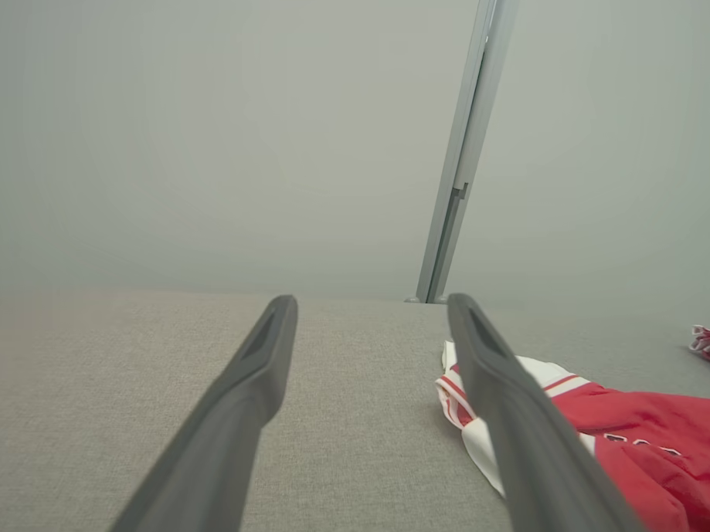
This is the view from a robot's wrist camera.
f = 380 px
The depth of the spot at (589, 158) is 30.0 inches.
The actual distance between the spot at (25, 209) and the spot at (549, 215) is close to 38.7 inches.
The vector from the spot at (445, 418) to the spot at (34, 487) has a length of 10.6 inches.
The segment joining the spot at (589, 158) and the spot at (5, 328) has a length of 37.6 inches.
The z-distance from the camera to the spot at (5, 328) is 14.4 inches.
